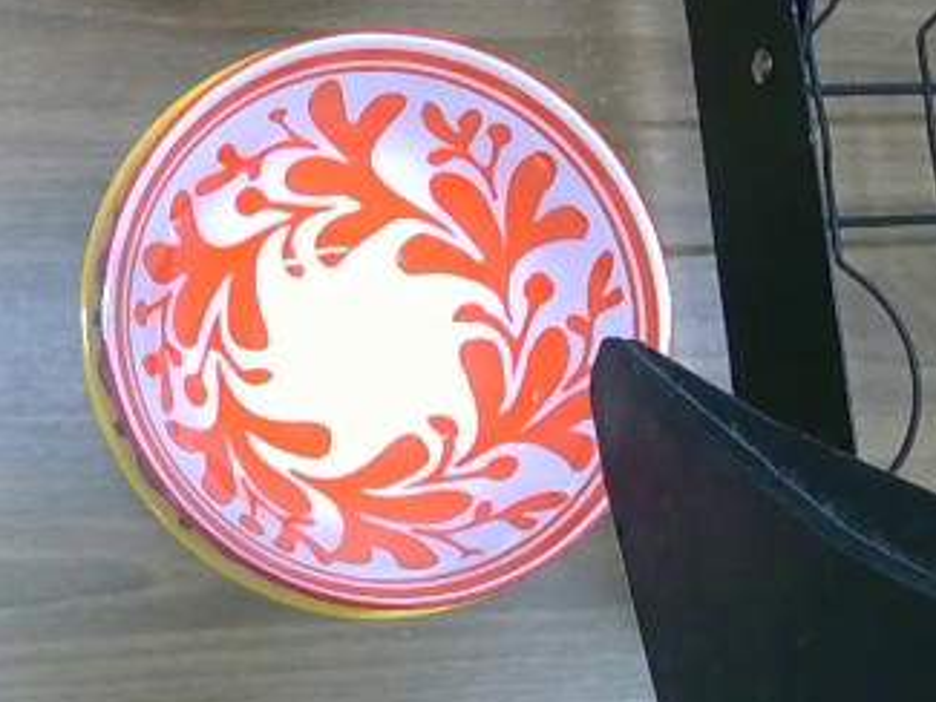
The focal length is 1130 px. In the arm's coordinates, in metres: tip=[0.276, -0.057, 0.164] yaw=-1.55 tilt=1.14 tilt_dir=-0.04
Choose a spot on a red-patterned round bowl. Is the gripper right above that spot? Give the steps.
Red-patterned round bowl: pixel (375, 248)
Spot straight below the gripper: (232, 428)
Offset right in the picture ≈ 0.034 m
Offset up in the picture ≈ 0.043 m
Picture right, in the arm's axes = (cos(yaw), sin(yaw)) = (cos(-1.55), sin(-1.55)) = (0.021, -1.000)
Picture up, in the arm's axes = (-sin(yaw), cos(yaw)) = (1.000, 0.021)
Move = offset right · picture right + offset up · picture up = 0.034 · (0.021, -1.000) + 0.043 · (1.000, 0.021) = (0.044, -0.033) m
Goal = tip + move = (0.276, -0.057) + (0.044, -0.033) = (0.320, -0.090) m
Distance to move = √(0.044² + (-0.033)²) = 0.055 m
Lined up (within 0.02 m)? 0.055 ≥ 0.02, so no
